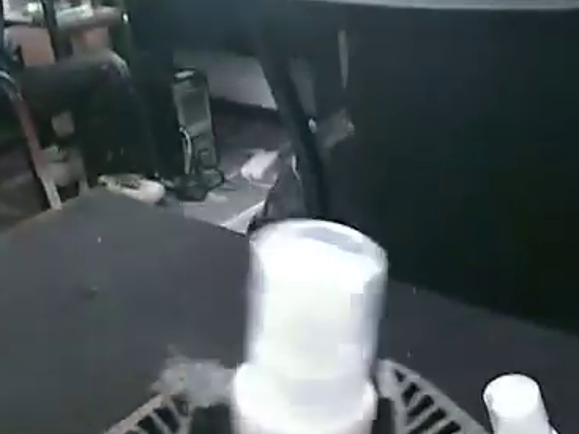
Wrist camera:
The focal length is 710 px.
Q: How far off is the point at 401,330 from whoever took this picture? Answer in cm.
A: about 46.7 centimeters
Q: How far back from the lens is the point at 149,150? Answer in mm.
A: about 2175 millimeters
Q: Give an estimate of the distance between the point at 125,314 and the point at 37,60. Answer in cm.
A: about 178.9 centimeters
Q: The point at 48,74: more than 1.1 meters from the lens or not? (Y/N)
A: Y
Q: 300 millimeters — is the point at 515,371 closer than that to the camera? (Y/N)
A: N
